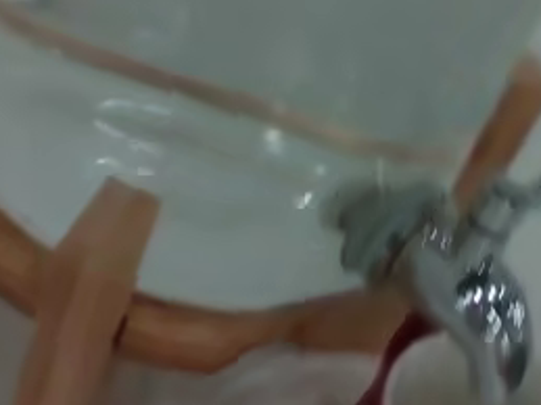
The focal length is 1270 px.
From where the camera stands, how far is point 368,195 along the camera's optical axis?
0.315 meters

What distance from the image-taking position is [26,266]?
0.323 m

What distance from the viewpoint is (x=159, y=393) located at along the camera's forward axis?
0.423 meters

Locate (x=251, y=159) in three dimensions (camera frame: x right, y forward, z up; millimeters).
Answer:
(-5, 304, 10)

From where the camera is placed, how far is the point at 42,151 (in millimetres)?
317

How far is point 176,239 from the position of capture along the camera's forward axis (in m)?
0.308

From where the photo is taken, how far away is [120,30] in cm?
28.9

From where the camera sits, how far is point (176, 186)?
305 mm

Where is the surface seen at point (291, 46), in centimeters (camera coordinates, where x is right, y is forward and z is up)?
(0.5, 28.2, 3.5)

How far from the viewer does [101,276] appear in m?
0.282

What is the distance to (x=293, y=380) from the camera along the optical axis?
443 millimetres
